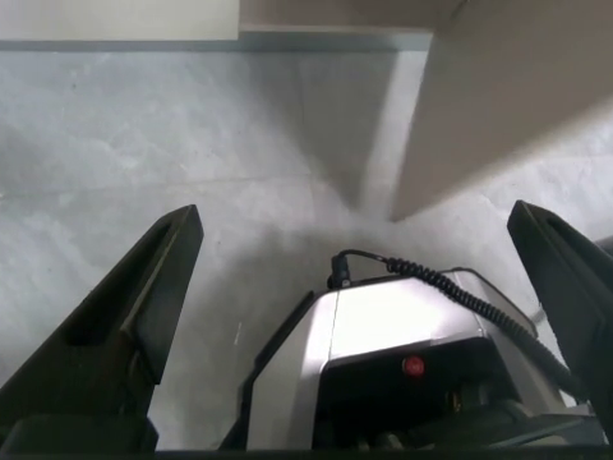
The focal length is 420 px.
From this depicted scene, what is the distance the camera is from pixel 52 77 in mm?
765

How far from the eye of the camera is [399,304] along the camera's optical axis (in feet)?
1.862

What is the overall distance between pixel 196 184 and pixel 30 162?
0.910 feet

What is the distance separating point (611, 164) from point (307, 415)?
0.992 m

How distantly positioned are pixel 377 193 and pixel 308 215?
0.155 meters

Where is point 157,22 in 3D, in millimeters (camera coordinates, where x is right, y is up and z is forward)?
(-235, 326, 664)

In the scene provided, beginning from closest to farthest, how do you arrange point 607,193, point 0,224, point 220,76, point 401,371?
point 401,371, point 0,224, point 220,76, point 607,193

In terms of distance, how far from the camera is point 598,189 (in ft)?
3.201

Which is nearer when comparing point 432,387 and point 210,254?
point 432,387

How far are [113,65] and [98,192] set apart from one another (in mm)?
244

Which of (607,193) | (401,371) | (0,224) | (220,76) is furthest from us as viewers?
(607,193)

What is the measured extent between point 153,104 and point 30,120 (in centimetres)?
20.8

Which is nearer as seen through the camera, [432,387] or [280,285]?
[432,387]

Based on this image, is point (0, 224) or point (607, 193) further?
point (607, 193)

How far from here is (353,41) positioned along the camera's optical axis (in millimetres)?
833

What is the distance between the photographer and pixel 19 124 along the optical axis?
739 mm

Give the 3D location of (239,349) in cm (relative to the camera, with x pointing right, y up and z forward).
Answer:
(-12.4, -21.9, 76.0)

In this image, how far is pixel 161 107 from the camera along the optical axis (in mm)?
799

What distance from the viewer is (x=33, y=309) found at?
2.293 ft

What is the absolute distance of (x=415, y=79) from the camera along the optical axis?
0.924 m

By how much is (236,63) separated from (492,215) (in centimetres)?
63.1

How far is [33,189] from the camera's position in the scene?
0.727 metres

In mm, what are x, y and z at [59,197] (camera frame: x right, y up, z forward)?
(-429, 56, 734)
